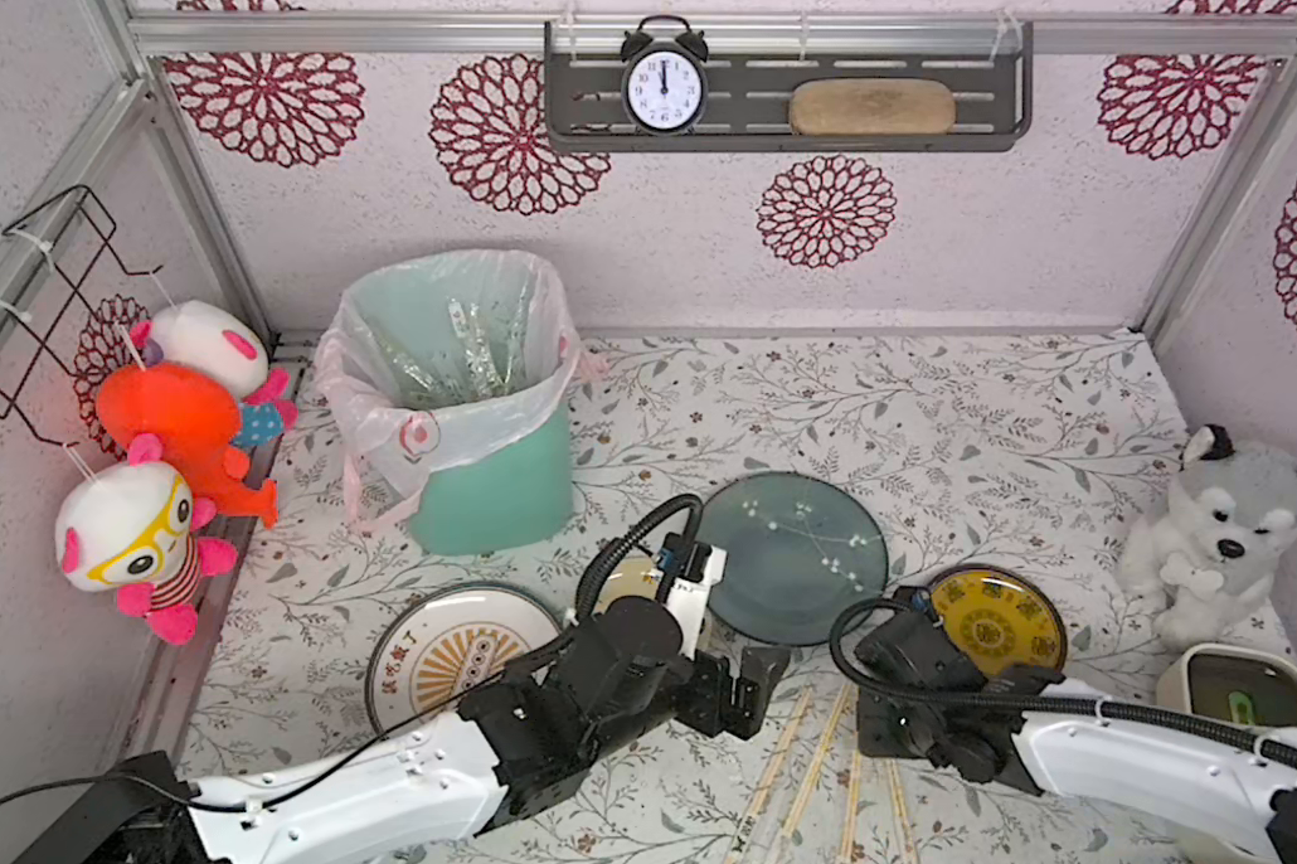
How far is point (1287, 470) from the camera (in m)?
0.836
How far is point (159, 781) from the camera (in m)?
0.452
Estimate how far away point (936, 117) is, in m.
0.925
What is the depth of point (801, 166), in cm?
110.2
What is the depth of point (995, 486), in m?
1.087
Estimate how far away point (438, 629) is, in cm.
96.1
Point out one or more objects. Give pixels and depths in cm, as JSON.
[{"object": "white plush with yellow glasses", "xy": [135, 533], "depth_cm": 81.1}, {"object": "grey husky plush toy", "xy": [1228, 522], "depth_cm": 85.0}, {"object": "red plush toy", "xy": [189, 412], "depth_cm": 88.3}, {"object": "black alarm clock on shelf", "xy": [665, 59], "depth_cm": 90.7}, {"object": "wooden brush on shelf", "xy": [817, 108], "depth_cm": 92.3}]
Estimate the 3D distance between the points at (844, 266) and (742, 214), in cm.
16.5
